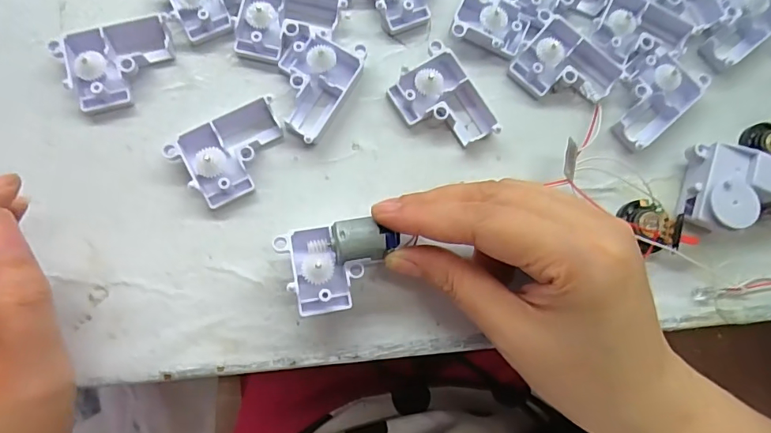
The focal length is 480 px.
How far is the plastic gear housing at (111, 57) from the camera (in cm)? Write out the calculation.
Endpoints: (63, 81), (173, 53)
Actual span ≈ 5.2 cm
Span in pixels = √((173 - 63)² + (81 - 53)²) = 114 px
Depth = focal length · actual span / span in pixels = 480 · 5.2 / 114 = 21.9 cm
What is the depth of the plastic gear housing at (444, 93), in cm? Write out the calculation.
Endpoints: (430, 43), (490, 134)
Actual span ≈ 5.2 cm
Span in pixels = √((490 - 430)² + (134 - 43)²) = 109 px
Depth = focal length · actual span / span in pixels = 480 · 5.2 / 109 = 22.9 cm
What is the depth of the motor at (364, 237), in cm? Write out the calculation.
Endpoints: (332, 244), (400, 235)
Actual span ≈ 2.8 cm
Span in pixels = √((400 - 332)² + (244 - 235)²) = 69 px
Depth = focal length · actual span / span in pixels = 480 · 2.8 / 69 = 19.5 cm
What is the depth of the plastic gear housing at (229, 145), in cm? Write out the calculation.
Endpoints: (163, 156), (271, 107)
Actual span ≈ 5.3 cm
Span in pixels = √((271 - 163)² + (156 - 107)²) = 119 px
Depth = focal length · actual span / span in pixels = 480 · 5.3 / 119 = 21.4 cm
